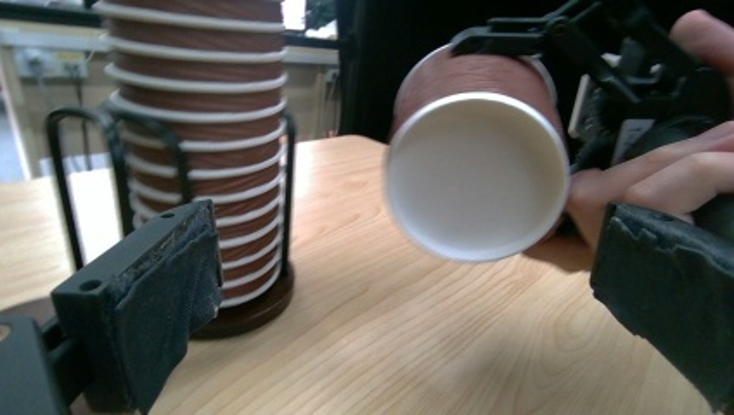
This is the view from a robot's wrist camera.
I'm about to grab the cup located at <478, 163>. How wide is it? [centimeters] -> 6.2 cm
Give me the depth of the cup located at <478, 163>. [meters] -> 0.135 m
